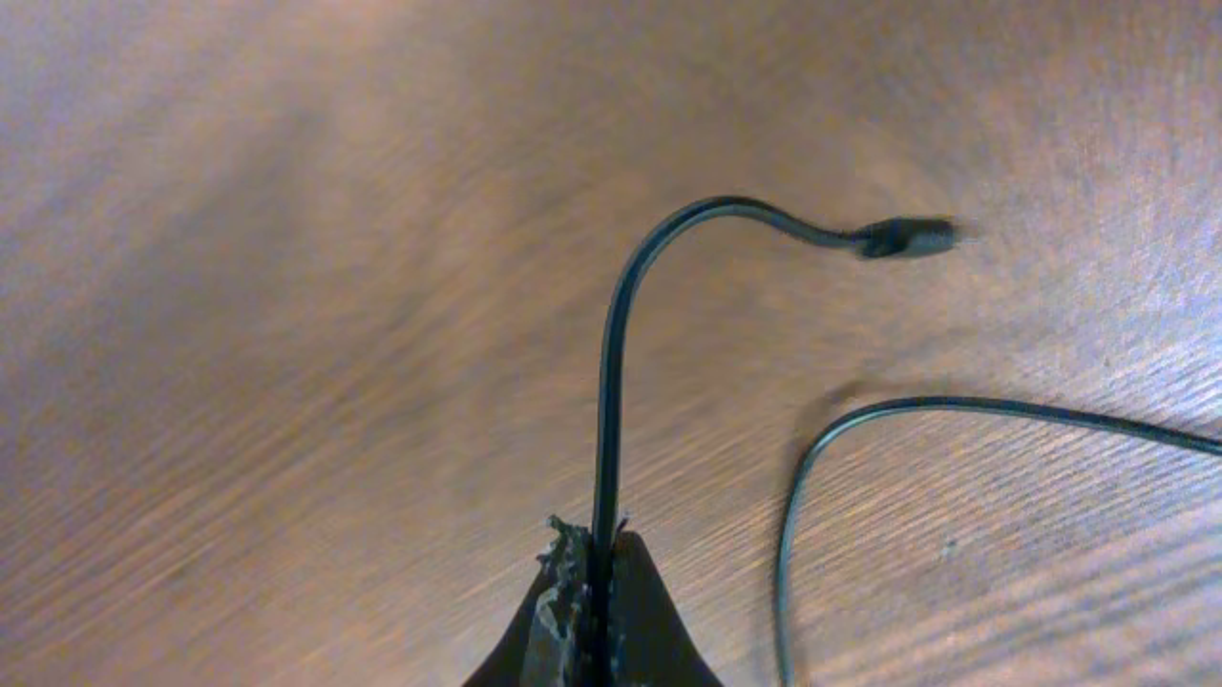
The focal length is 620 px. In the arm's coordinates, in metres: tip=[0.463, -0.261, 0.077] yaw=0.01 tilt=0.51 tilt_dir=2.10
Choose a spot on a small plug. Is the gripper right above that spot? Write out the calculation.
Small plug: pixel (902, 237)
Where the gripper would land: (689, 457)
Gap right in the image ≈ 0.056 m
Gap up in the image ≈ 0.061 m
Image right, in the arm's axes = (cos(yaw), sin(yaw)) = (cos(0.01), sin(0.01)) = (1.000, 0.010)
Image up, in the arm's axes = (-sin(yaw), cos(yaw)) = (-0.010, 1.000)
Move = gap right · image right + gap up · image up = 0.056 · (1.000, 0.010) + 0.061 · (-0.010, 1.000) = (0.055, 0.062) m
New position = tip + move = (0.463, -0.261) + (0.055, 0.062) = (0.518, -0.199) m
Distance to move = √(0.055² + 0.062²) = 0.083 m
Lined up (within 0.02 m)? 0.083 ≥ 0.02, so no
